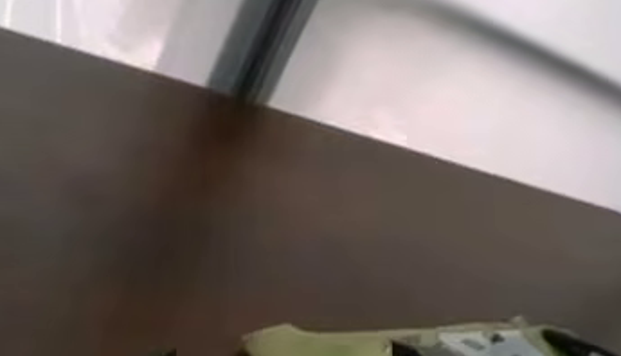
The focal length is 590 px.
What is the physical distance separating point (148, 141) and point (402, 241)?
249mm

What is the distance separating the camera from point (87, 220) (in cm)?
37.9

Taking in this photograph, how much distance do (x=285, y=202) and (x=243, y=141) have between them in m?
0.09

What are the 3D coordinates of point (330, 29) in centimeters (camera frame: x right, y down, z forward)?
(2.6, -20.8, 85.4)

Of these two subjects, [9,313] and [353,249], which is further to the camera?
[353,249]

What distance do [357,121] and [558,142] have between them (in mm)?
434

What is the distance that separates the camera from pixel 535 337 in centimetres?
51.1

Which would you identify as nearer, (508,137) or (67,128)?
(67,128)

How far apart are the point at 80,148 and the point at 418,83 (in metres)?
0.64

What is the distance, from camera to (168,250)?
1.294 feet

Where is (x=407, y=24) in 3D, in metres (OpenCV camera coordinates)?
(0.139, -0.222, 0.890)

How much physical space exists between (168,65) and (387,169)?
323mm

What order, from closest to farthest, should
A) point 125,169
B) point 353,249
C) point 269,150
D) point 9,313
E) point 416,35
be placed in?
point 9,313, point 125,169, point 353,249, point 269,150, point 416,35

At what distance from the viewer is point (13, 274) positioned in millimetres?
315

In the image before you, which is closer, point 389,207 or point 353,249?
point 353,249

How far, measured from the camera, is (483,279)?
22.75 inches

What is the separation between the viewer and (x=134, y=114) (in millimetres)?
514

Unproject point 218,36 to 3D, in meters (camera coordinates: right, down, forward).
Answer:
(-0.121, -0.184, 0.781)

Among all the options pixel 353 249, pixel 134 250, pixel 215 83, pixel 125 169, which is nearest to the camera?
pixel 134 250

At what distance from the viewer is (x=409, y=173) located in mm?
700

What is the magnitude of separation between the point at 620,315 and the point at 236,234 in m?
0.46

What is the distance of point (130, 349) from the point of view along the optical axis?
314 millimetres

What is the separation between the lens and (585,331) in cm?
59.4
